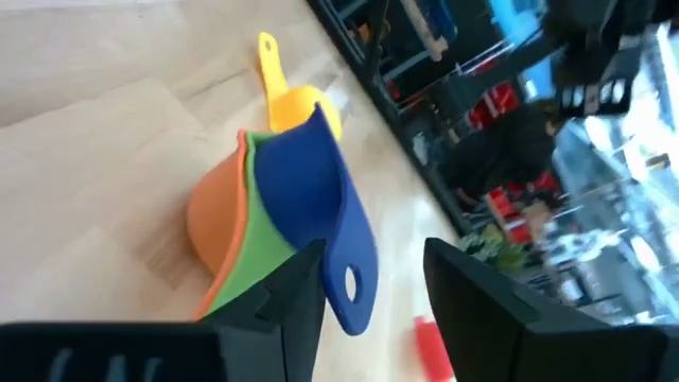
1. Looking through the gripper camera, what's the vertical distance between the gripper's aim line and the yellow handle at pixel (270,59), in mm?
up 60 mm
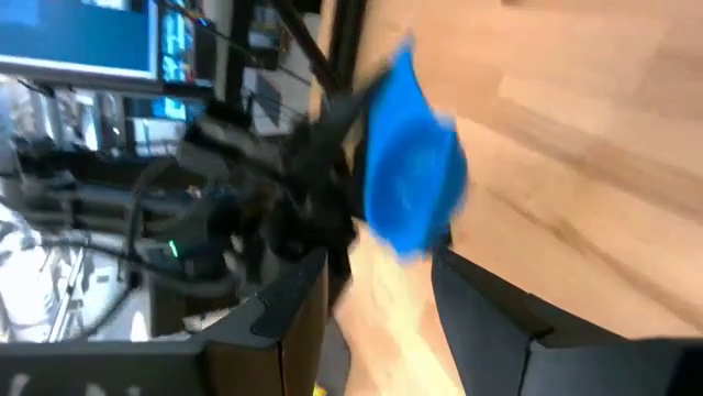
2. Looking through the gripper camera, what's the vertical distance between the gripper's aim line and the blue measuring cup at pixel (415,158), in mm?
up 24 mm
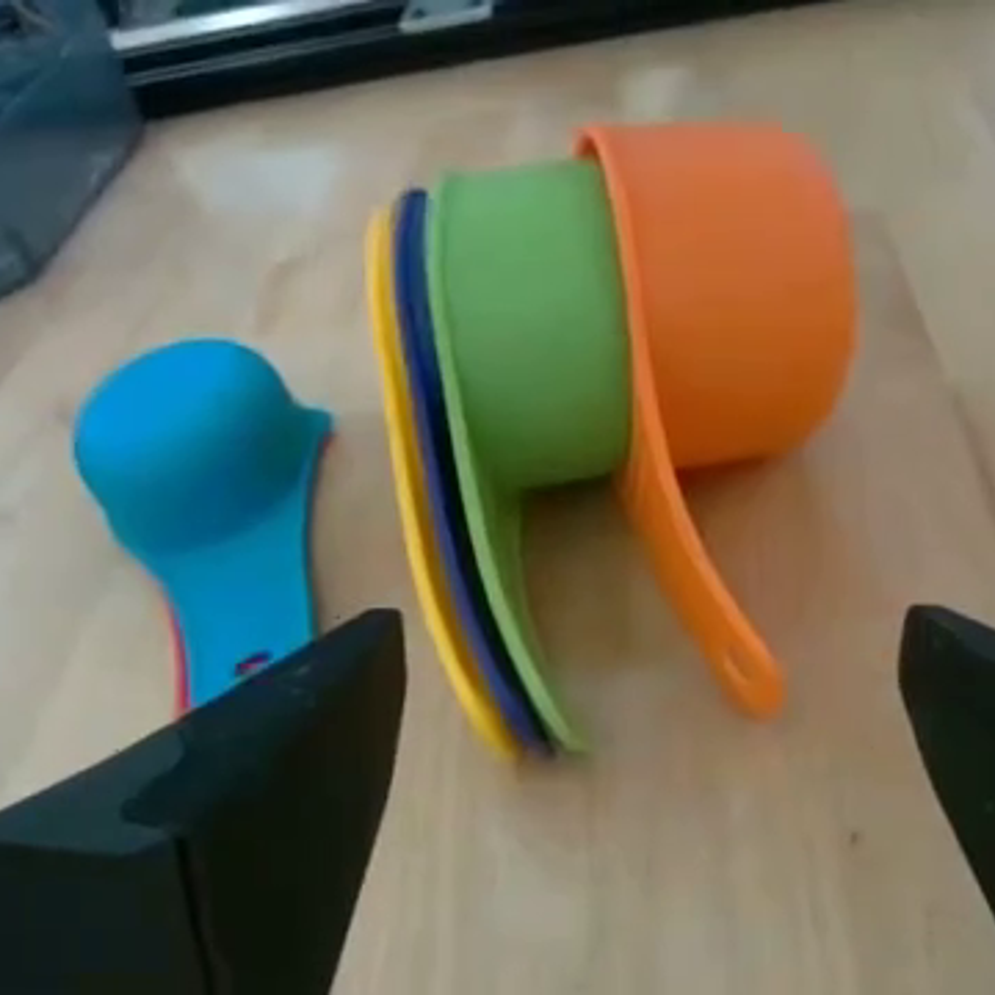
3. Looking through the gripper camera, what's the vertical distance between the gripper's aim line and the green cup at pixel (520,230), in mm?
up 46 mm
